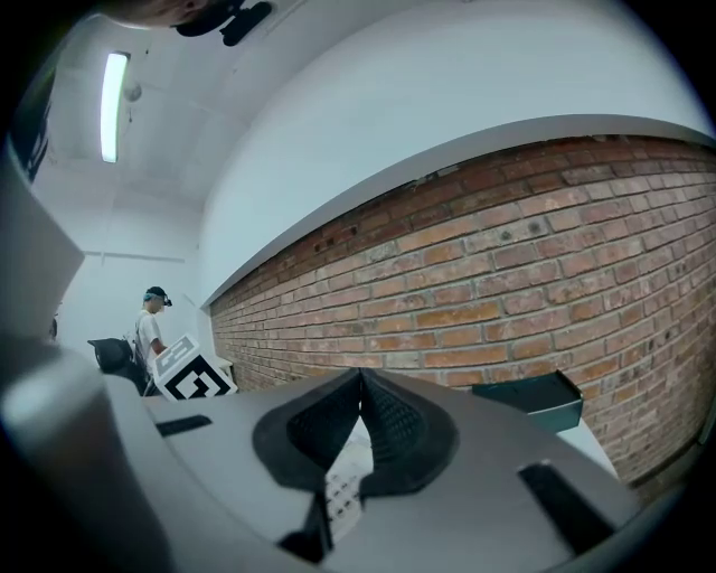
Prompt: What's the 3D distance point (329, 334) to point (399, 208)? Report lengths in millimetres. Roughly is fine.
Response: ~537 millimetres

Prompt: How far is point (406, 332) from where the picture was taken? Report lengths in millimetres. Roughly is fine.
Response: It's 496 millimetres away.

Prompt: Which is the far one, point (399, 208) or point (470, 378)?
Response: I'd go with point (399, 208).

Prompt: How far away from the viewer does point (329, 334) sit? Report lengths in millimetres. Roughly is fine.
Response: Roughly 665 millimetres from the viewpoint.

